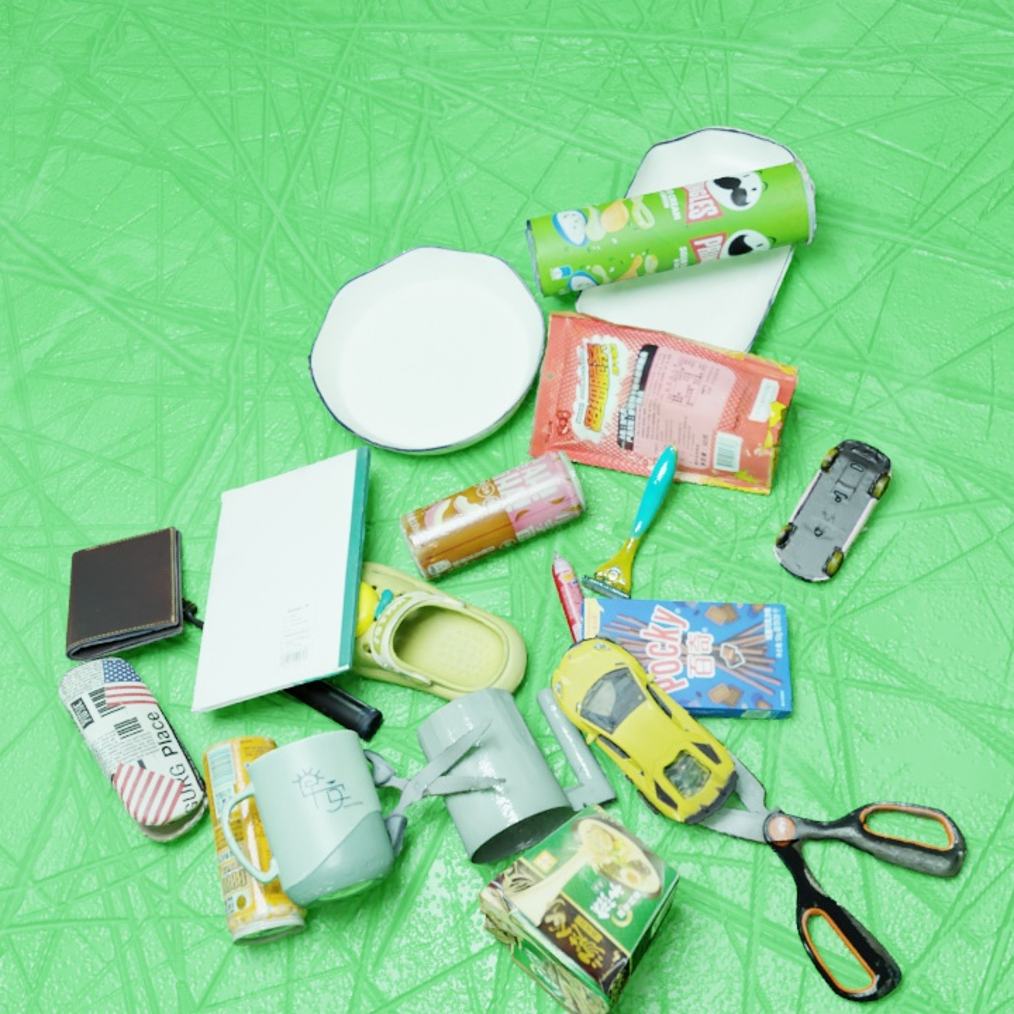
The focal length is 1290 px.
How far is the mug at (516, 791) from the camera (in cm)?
95.7
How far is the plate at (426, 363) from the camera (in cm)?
112.9
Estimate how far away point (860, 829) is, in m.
0.91
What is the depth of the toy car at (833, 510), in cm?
102.0
